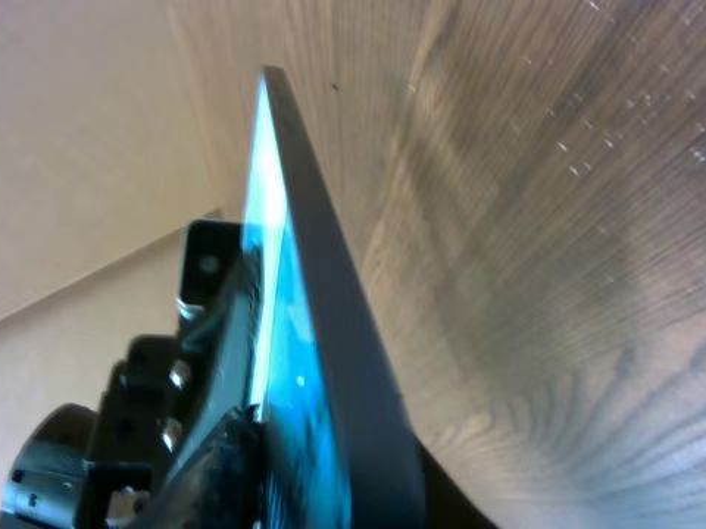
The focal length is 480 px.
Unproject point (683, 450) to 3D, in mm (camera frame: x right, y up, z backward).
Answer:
(156, -88, -233)

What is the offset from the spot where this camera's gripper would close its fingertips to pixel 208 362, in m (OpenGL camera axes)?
(-0.043, 0.002, -0.062)

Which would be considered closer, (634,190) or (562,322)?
(634,190)

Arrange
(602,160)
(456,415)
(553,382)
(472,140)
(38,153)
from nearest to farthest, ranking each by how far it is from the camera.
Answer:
1. (602,160)
2. (472,140)
3. (553,382)
4. (456,415)
5. (38,153)

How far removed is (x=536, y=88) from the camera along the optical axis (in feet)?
0.62

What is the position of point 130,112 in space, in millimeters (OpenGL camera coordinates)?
(-284, 194, -590)

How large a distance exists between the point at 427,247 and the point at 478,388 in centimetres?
13.1

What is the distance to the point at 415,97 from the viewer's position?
0.25m

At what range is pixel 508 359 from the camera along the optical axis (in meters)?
0.32

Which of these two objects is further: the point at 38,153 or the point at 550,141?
the point at 38,153

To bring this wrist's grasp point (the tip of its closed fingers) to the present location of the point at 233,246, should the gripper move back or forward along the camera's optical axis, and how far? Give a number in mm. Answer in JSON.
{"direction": "forward", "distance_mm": 117}

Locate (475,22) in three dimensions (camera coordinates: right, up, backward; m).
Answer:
(0.050, 0.099, -0.196)

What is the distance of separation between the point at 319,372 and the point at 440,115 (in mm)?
210

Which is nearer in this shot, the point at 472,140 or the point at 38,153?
the point at 472,140

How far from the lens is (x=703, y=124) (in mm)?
150

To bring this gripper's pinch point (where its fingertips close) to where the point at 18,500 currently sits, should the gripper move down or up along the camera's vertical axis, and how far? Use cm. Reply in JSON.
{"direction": "down", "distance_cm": 7.0}

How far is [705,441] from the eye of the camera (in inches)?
8.62

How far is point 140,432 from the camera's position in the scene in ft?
0.53

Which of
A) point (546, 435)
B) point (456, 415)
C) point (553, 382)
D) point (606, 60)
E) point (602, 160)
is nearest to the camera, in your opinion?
point (606, 60)

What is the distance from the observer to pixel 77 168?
0.60 meters

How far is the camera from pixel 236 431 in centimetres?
8.1

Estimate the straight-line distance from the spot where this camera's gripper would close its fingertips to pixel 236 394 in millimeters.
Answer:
33

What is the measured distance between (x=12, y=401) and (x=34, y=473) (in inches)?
28.83

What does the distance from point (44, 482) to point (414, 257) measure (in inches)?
10.07

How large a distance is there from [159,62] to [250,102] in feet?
0.64

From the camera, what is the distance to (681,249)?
0.585ft

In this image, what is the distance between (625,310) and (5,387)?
3.053 ft
